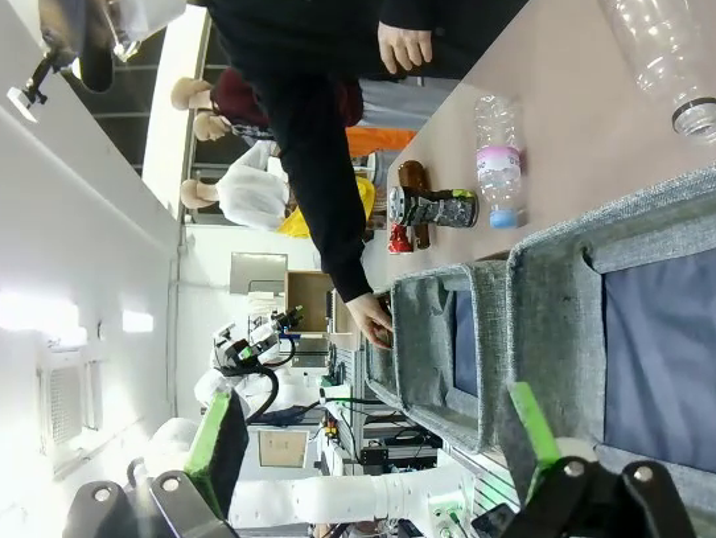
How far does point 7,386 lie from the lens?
1945 millimetres

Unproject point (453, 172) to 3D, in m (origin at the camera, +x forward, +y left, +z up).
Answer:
(0.804, -0.165, 0.167)

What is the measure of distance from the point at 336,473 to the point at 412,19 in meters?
2.436

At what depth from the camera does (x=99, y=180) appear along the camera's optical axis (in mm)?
3350

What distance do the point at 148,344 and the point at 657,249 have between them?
4885mm

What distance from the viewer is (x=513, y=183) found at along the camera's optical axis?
0.559 metres

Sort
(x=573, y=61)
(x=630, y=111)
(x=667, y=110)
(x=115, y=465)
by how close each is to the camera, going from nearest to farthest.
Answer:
(x=667, y=110)
(x=630, y=111)
(x=573, y=61)
(x=115, y=465)

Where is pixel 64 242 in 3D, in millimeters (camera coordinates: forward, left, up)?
(2758, 1945, 180)

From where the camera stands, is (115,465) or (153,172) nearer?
(115,465)

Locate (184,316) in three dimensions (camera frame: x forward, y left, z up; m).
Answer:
(5.776, 2.200, -0.599)

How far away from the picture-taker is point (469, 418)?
0.643m

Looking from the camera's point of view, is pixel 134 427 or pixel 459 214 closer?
pixel 459 214

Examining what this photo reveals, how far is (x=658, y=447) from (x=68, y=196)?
3374mm

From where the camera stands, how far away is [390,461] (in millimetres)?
2352

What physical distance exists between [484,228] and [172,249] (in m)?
5.593

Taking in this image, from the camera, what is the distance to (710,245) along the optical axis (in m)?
0.276

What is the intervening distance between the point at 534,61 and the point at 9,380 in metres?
2.627

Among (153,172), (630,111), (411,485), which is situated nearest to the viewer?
(630,111)

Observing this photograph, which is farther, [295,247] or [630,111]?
[295,247]

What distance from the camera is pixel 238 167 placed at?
2.673m

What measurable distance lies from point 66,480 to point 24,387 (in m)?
0.731

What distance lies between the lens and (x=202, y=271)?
5941 millimetres

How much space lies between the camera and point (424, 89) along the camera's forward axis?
7.145 ft
